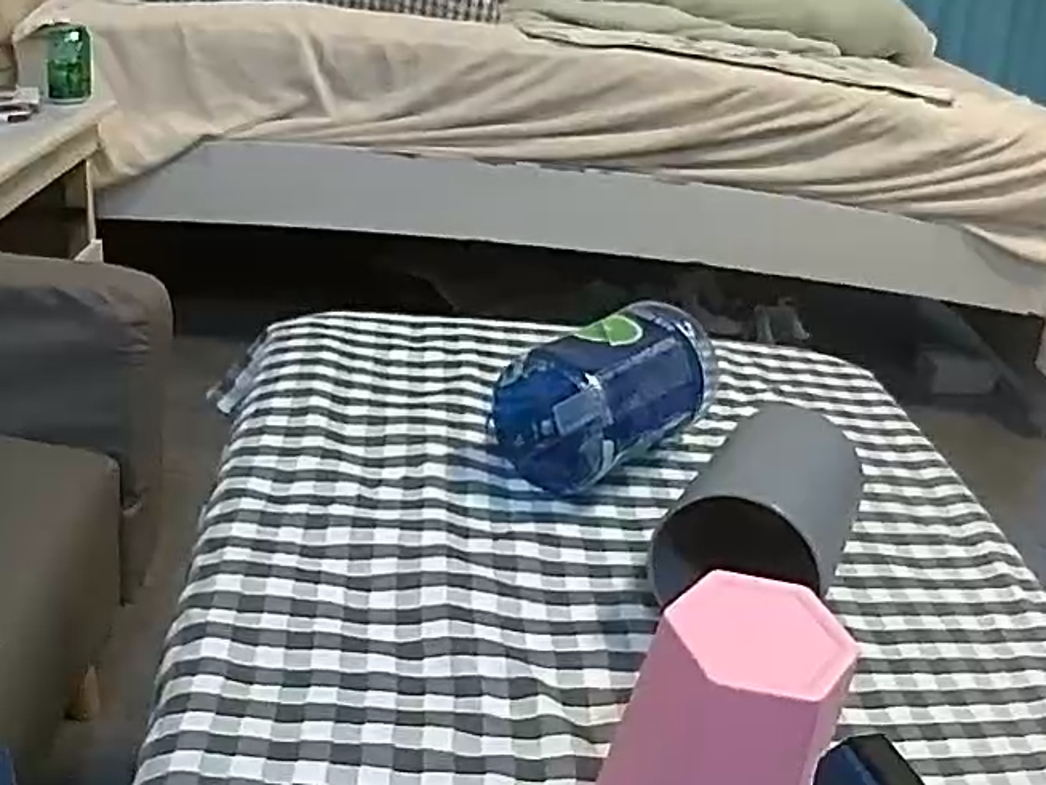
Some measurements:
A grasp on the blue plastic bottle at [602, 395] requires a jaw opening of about 64 mm.
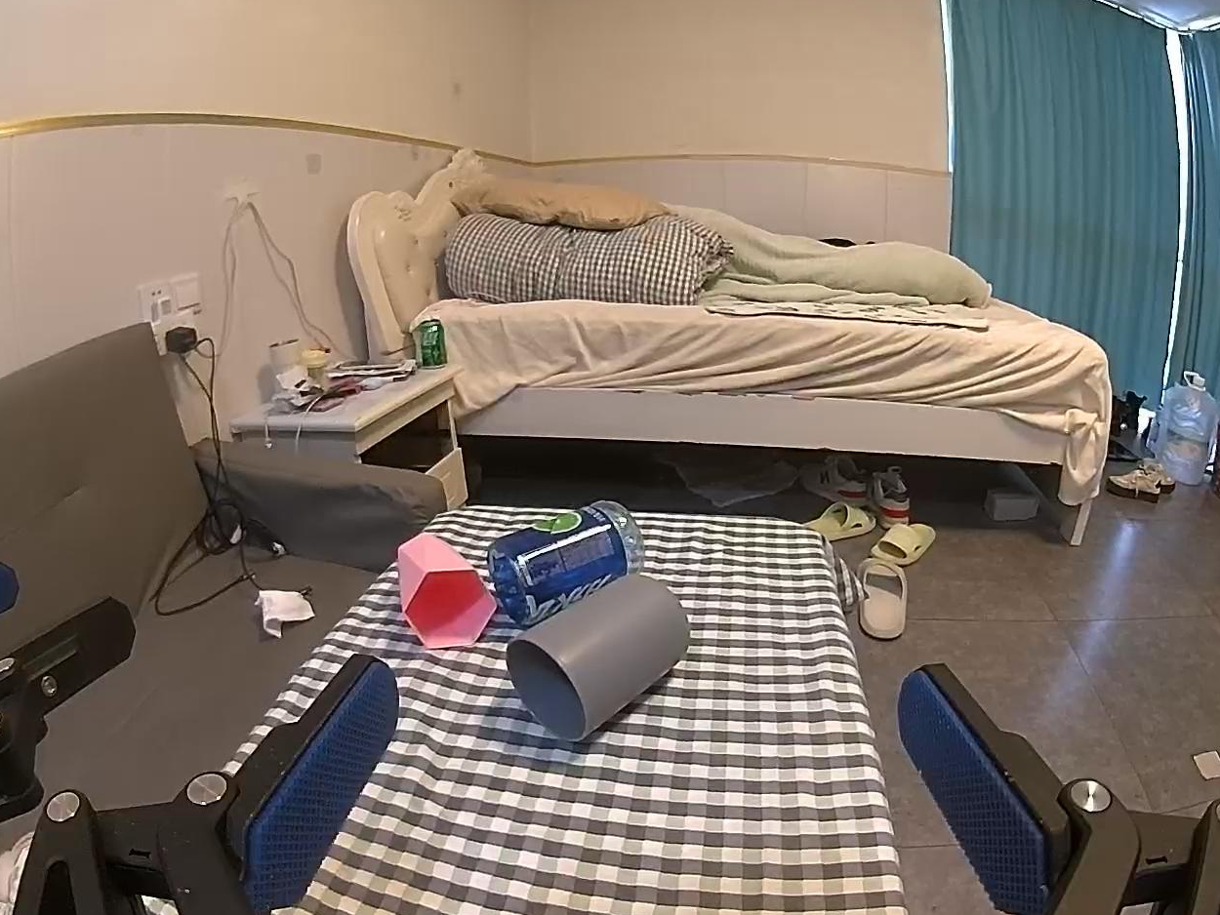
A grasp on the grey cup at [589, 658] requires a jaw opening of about 66 mm.
